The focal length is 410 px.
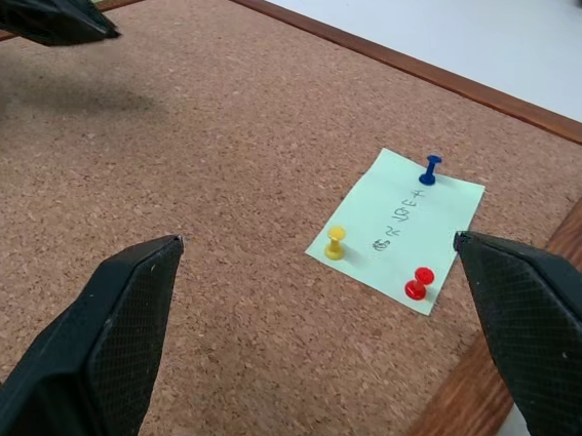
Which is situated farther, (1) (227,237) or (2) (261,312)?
(1) (227,237)

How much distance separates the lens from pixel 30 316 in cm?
13.9

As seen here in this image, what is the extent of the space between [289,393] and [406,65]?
226 mm

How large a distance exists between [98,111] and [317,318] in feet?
0.576

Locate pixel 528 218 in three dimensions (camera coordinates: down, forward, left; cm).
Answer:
(0.0, 17.7, -10.3)

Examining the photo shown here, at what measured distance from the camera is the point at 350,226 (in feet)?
0.557

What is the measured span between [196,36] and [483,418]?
292 mm

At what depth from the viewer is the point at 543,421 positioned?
0.071 meters

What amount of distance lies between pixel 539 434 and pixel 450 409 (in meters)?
0.052

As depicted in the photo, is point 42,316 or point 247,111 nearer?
point 42,316

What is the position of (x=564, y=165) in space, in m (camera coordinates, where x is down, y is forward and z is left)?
(-0.026, 0.202, -0.136)

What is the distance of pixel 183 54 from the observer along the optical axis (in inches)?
10.81

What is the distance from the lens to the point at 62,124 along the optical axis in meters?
0.217

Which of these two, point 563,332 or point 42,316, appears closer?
point 563,332

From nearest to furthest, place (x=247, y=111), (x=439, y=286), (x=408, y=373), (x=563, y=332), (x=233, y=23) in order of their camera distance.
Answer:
(x=563, y=332) < (x=408, y=373) < (x=439, y=286) < (x=247, y=111) < (x=233, y=23)

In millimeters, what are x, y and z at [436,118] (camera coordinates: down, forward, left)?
(-56, 229, -82)

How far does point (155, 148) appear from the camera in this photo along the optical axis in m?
0.203

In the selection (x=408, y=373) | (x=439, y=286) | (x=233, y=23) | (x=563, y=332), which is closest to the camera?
(x=563, y=332)

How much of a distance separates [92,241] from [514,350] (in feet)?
0.492

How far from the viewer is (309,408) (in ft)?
0.396

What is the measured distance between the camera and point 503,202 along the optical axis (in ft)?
0.601

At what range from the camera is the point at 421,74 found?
0.260 meters

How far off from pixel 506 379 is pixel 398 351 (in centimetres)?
5.4
